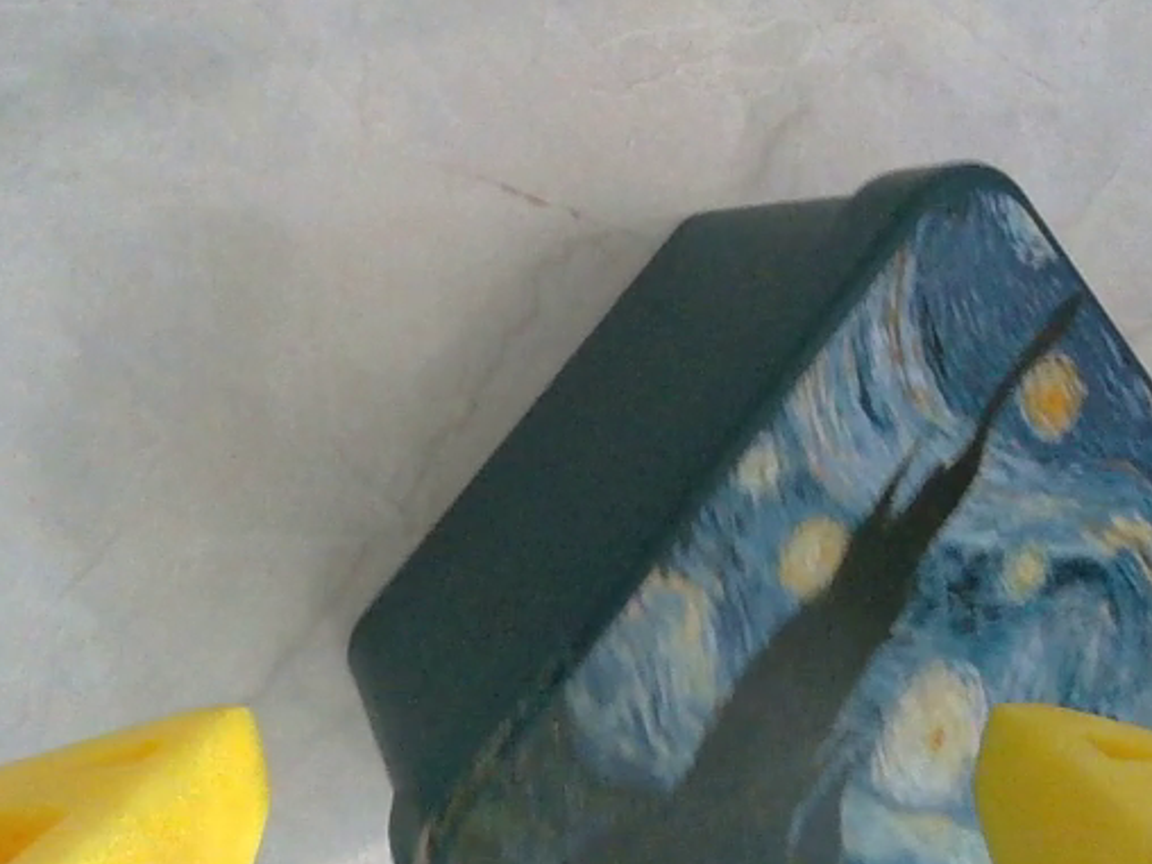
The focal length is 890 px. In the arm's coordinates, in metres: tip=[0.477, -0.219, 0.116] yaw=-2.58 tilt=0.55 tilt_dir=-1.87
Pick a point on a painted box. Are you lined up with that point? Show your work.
Painted box: at (856, 486)
Where the gripper would land: (550, 681)
Offset right in the image ~ 0.044 m
Offset up in the image ~ 0.022 m
Image right, in the arm's axes = (cos(yaw), sin(yaw)) = (cos(-2.58), sin(-2.58)) = (-0.846, -0.533)
Image up, in the arm's axes = (-sin(yaw), cos(yaw)) = (0.533, -0.846)
Move = offset right * image right + offset up * image up = 0.044 * (-0.846, -0.533) + 0.022 * (0.533, -0.846) = (-0.025, -0.042) m
Goal = tip + move = (0.477, -0.219) + (-0.025, -0.042) = (0.452, -0.261) m
Distance to move = sqrt((-0.025)**2 + (-0.042)**2) = 0.049 m
Lined up (within 0.02 m)? 0.049 >= 0.02, so no
